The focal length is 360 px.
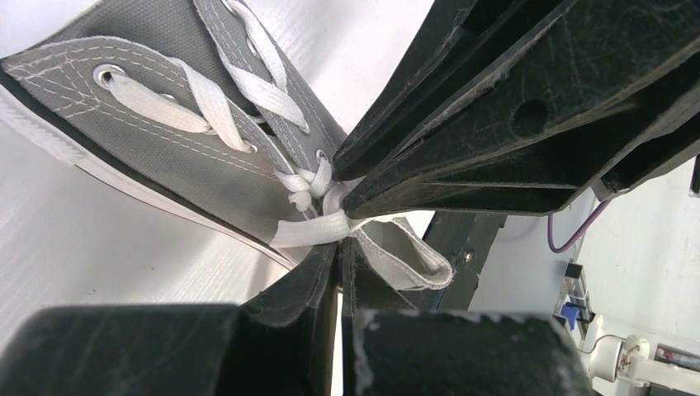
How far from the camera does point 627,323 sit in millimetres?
1839

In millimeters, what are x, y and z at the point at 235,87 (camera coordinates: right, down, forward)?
(-43, -42, 129)

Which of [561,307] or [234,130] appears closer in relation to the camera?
[234,130]

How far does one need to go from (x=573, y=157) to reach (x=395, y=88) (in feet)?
0.19

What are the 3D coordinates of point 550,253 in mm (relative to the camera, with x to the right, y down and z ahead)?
(347, 91, 633)

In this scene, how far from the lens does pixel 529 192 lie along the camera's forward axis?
0.433 ft

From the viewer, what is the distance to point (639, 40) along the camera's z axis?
6.2 cm

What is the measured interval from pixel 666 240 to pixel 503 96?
2589mm

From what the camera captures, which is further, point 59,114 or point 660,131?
point 59,114

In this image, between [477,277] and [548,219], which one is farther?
[548,219]

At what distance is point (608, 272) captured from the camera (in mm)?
2003

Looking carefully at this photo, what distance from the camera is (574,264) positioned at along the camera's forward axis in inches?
29.04

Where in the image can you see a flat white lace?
(318,232)

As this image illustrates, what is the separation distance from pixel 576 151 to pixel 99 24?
0.477ft

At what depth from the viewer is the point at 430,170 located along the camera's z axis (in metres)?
0.11

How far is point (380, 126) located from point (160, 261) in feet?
0.39

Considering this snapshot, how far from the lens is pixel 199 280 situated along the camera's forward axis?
177 mm

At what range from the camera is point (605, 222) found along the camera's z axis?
2.17 meters
